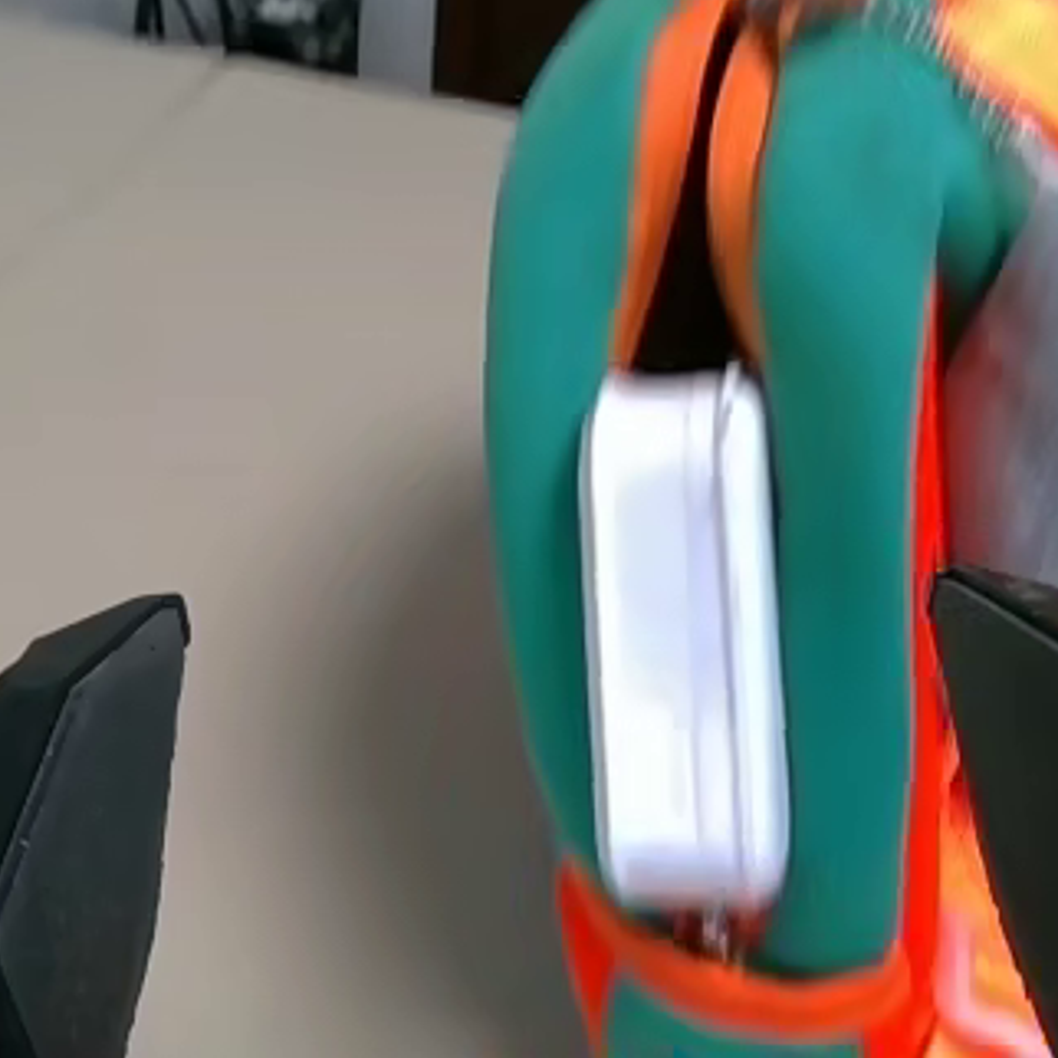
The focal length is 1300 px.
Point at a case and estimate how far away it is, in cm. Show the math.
Location: (688, 639)
Edges: (668, 379), (696, 907)
Size in pixels = √((696 − 668)² + (907 − 379)²) = 529 px
Real size ≈ 8.7 cm
Distance from the camera = focal length × real size / size in pixels = 1300 × 8.7 / 529 = 21.4 cm
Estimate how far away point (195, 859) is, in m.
0.357
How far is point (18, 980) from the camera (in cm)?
7.9
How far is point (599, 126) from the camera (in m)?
0.210
